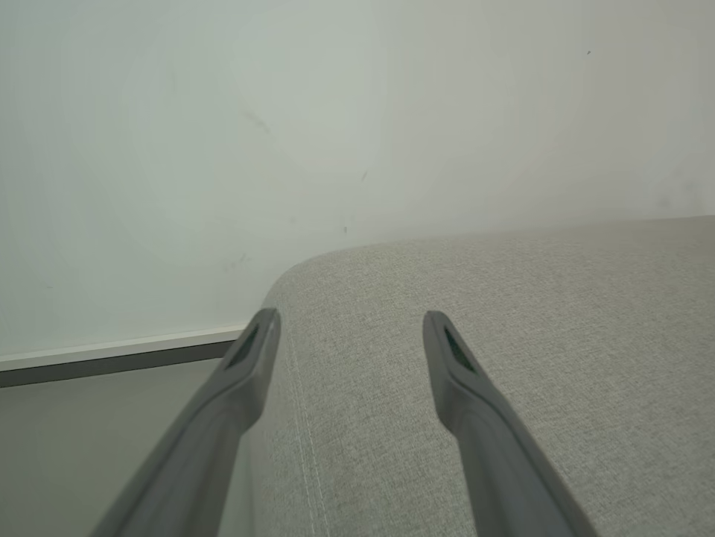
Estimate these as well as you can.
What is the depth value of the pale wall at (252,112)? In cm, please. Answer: 52.6 cm
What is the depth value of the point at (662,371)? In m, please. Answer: 0.220 m
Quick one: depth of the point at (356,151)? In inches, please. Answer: 23.3 in
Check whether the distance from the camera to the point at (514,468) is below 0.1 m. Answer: Yes
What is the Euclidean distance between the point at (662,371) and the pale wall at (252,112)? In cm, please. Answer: 53.9 cm
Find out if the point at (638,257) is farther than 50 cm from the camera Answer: No
